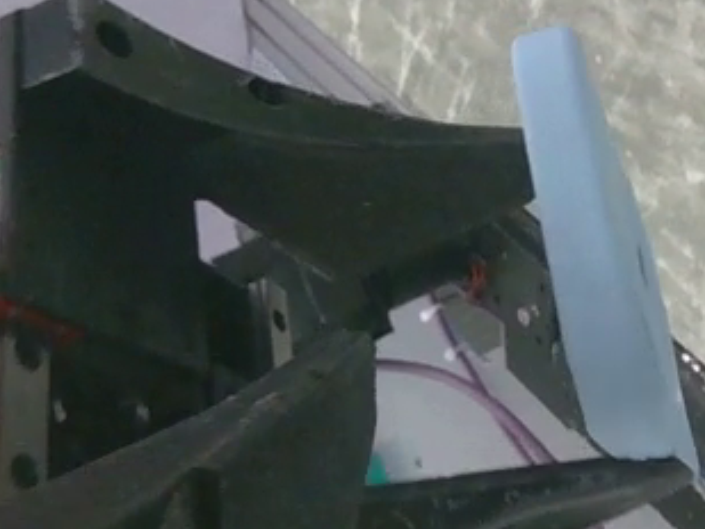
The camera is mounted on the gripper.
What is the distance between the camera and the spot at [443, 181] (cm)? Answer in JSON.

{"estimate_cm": 22.6}

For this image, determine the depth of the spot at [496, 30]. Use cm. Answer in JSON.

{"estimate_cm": 48.9}

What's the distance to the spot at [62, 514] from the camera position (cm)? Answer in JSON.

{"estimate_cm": 8.7}

